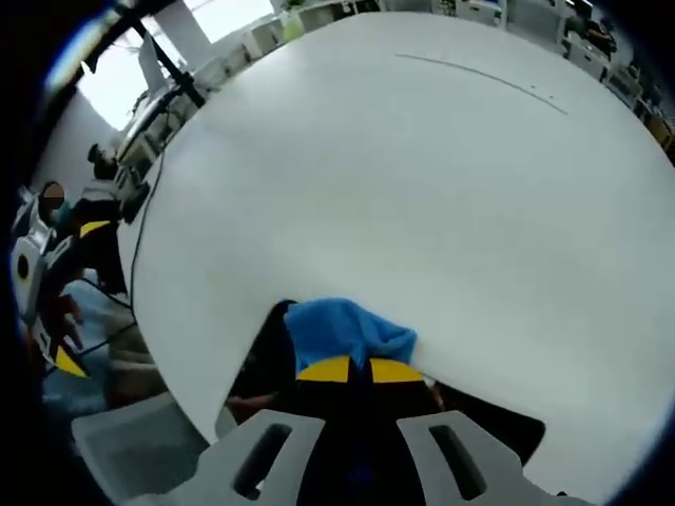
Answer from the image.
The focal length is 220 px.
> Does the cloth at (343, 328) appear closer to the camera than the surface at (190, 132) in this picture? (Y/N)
Y
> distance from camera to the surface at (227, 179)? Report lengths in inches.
9 in
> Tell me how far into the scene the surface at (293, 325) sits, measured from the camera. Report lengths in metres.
0.12 m
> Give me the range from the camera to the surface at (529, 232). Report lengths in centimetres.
13 cm
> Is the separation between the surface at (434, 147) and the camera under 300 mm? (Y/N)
Y
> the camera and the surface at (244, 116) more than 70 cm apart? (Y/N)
N
